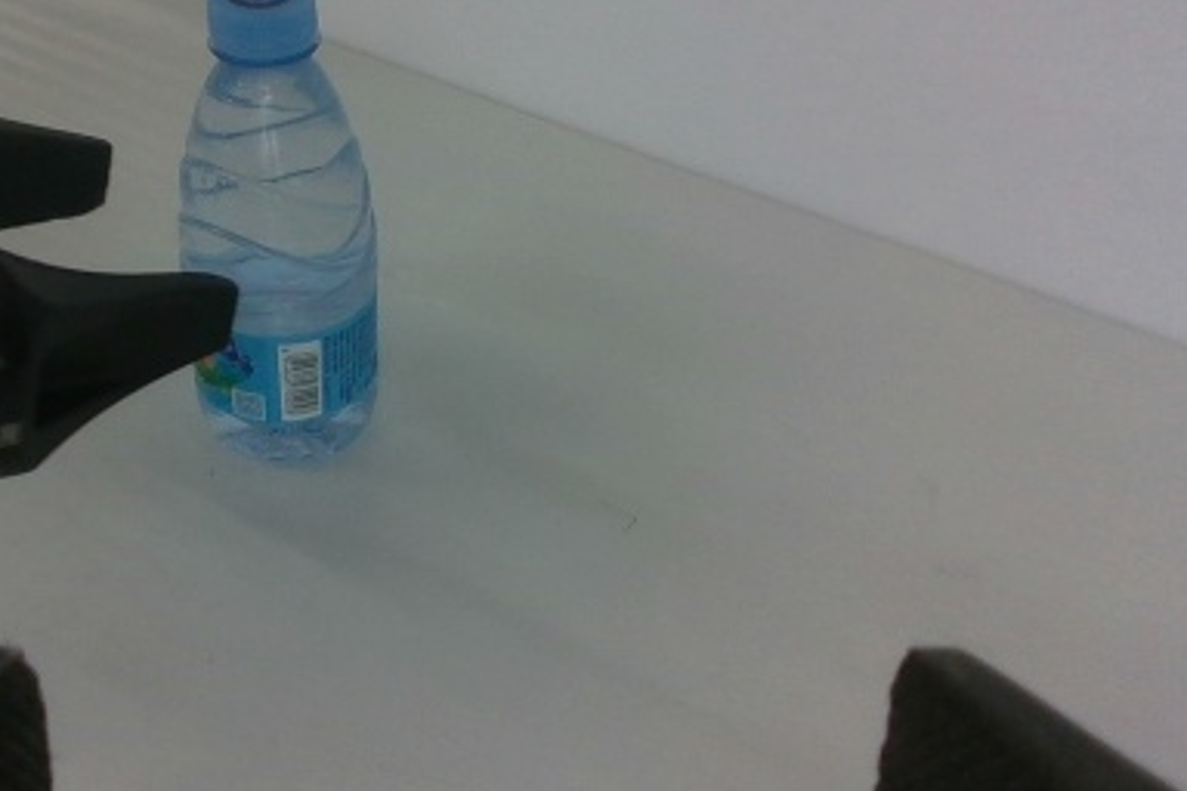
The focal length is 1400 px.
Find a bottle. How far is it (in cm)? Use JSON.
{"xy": [276, 177], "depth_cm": 40.2}
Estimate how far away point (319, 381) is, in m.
0.446
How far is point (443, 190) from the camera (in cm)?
64.4
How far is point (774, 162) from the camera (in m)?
0.615
